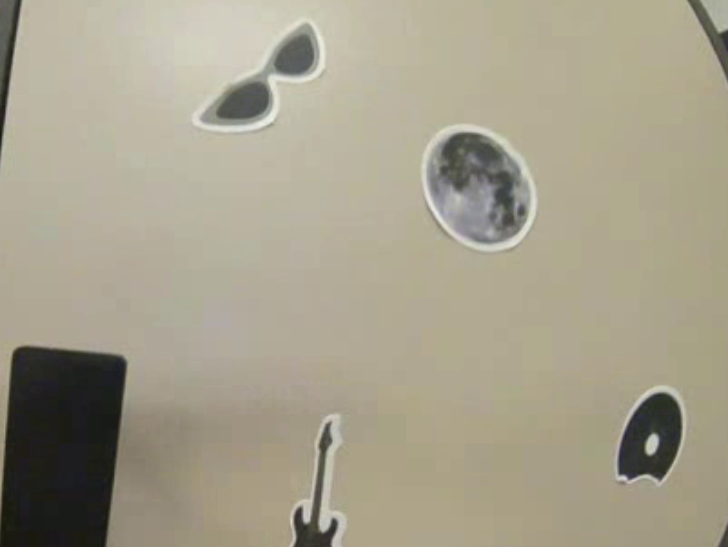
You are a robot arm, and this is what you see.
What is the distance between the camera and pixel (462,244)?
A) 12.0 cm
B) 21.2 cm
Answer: B)
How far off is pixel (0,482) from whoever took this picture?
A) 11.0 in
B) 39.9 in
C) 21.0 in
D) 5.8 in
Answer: D)
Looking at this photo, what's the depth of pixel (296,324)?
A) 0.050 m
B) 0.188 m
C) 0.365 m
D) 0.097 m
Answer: B)
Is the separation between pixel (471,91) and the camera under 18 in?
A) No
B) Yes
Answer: B)
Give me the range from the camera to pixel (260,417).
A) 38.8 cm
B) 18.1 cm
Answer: B)
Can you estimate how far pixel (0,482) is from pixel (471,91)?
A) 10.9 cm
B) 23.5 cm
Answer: B)
